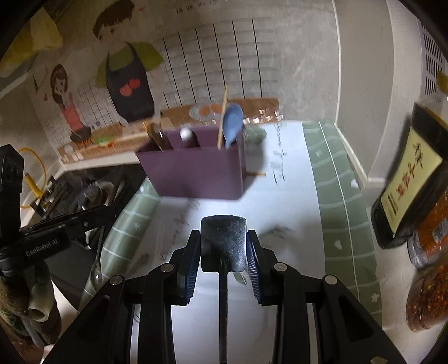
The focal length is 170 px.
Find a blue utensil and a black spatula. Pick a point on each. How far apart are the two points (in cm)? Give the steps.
Blue utensil: at (232, 121), depth ≈ 27.1 cm
Black spatula: at (223, 233), depth ≈ 10.9 cm
Gap across the image ≈ 14.2 cm
Depth gap = 27.1 − 10.9 = 16.2 cm
Total distance = √(gap across the image² + depth gap²) = √(14.2² + 16.2²) = 21.5 cm
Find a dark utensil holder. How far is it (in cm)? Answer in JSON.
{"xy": [203, 172], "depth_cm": 26.8}
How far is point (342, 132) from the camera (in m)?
0.305
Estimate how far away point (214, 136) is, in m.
0.300
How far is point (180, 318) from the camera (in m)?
0.174
